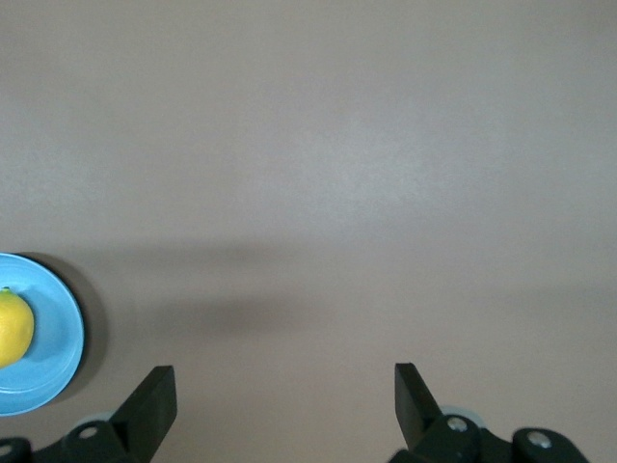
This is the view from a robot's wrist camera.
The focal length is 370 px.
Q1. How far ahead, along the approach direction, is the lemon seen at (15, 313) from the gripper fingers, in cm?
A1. 26.1

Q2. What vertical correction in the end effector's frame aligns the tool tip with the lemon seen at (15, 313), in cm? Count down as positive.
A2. 6.4

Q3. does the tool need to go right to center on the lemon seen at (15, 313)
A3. No.

